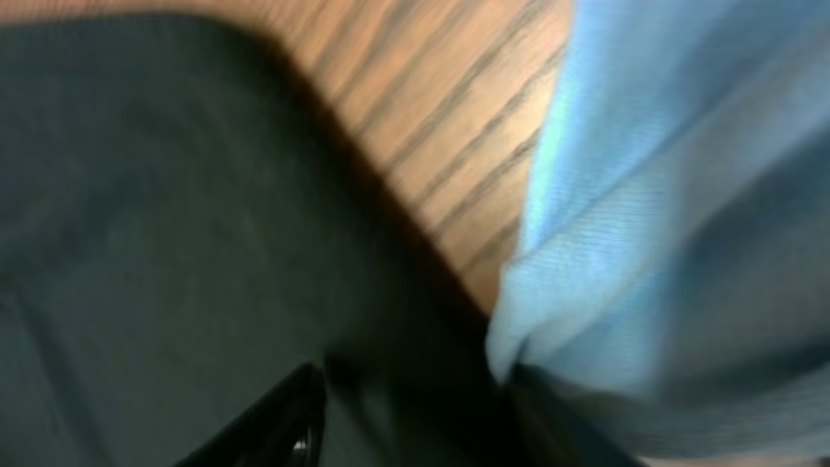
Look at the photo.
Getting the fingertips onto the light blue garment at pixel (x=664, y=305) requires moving 4.7 centimetres to the right, 2.7 centimetres up and 0.7 centimetres back.
